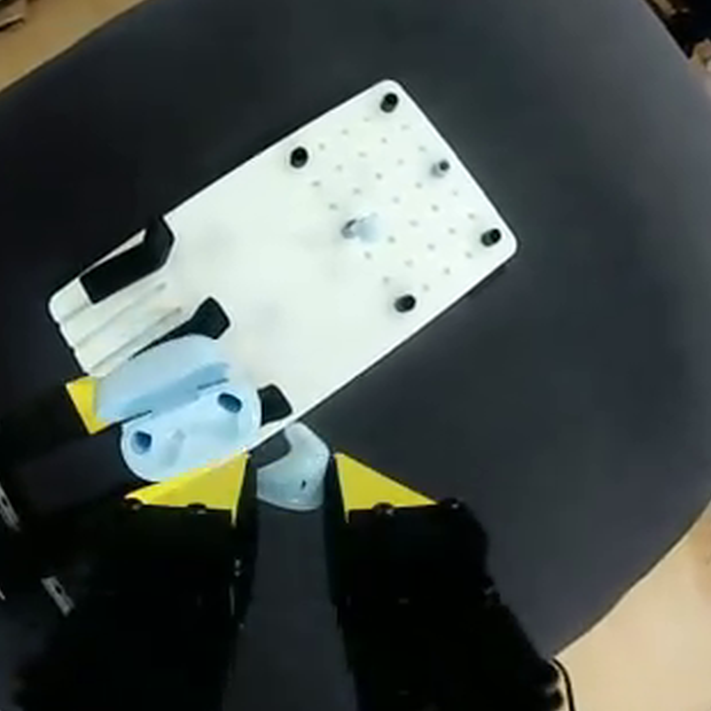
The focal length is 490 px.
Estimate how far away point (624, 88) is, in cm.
36.7
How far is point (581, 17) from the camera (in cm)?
37.5
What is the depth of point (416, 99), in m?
0.344
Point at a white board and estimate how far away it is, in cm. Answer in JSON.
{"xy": [306, 292], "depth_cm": 31.3}
